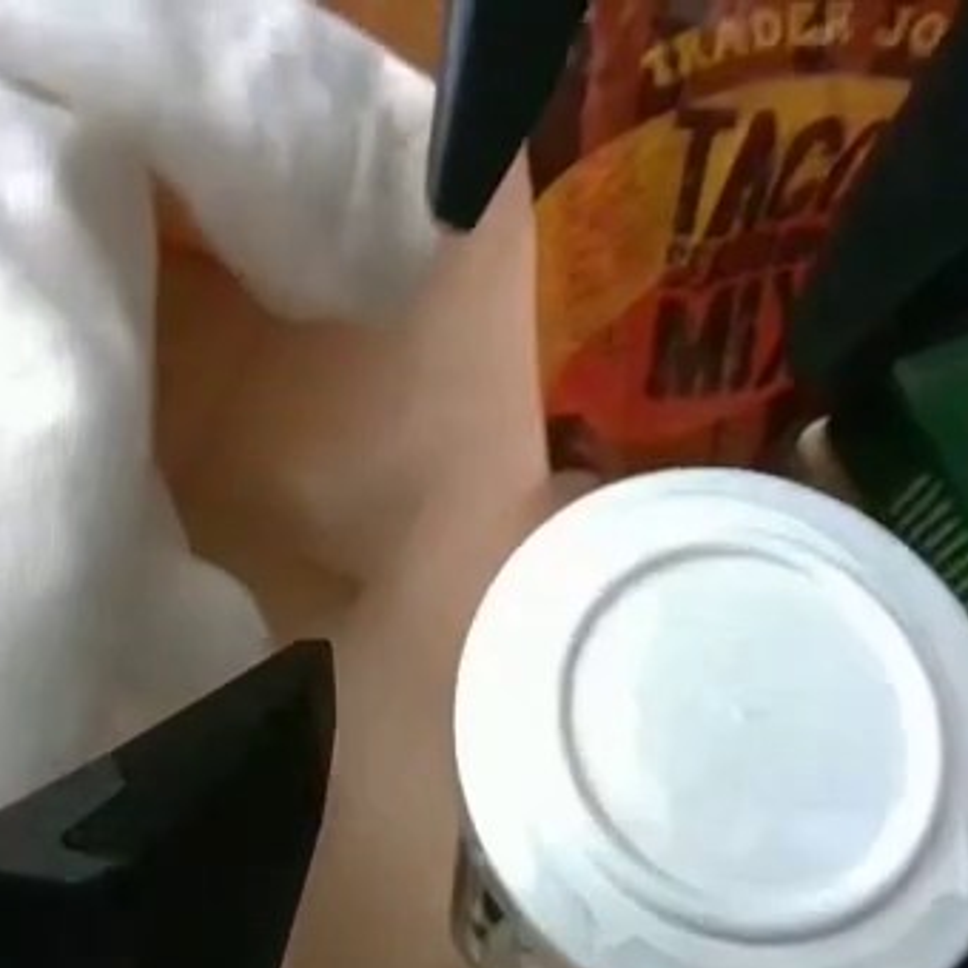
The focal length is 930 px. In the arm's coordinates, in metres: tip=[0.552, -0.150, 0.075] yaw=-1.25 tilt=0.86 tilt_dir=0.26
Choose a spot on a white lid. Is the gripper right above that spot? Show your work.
White lid: at (738, 744)
Where the gripper would land: (568, 680)
Gap right in the picture ≈ 0.008 m
Gap up in the picture ≈ -0.018 m
Picture right, in the arm's axes = (cos(yaw), sin(yaw)) = (cos(-1.25), sin(-1.25)) = (0.315, -0.949)
Picture up, in the arm's axes = (-sin(yaw), cos(yaw)) = (0.949, 0.315)
Move = gap right × picture right + gap up × picture up = 0.008 × (0.315, -0.949) + (-0.018) × (0.949, 0.315) = (-0.015, -0.013) m
Goal = tip + move = (0.552, -0.150) + (-0.015, -0.013) = (0.537, -0.163) m
Length of the move = √((-0.015)² + (-0.013)²) = 0.01985 m
Lined up (within 0.02 m)? 0.01985 < 0.02, so yes
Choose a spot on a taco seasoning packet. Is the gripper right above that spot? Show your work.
Taco seasoning packet: at (724, 101)
Where the gripper would land: (568, 680)
Gap right in the picture ≈ 0.022 m
Gap up in the picture ≈ 0.077 m
Picture right, in the arm's axes = (cos(yaw), sin(yaw)) = (cos(-1.25), sin(-1.25)) = (0.315, -0.949)
Picture up, in the arm's axes = (-sin(yaw), cos(yaw)) = (0.949, 0.315)
Move = gap right × picture right + gap up × picture up = 0.022 × (0.315, -0.949) + 0.077 × (0.949, 0.315) = (0.080, 0.003) m
Goal = tip + move = (0.552, -0.150) + (0.080, 0.003) = (0.632, -0.147) m
Length of the move = √(0.080² + 0.003²) = 0.080 m
Lined up (within 0.02 m)? 0.080 ≥ 0.02, so no
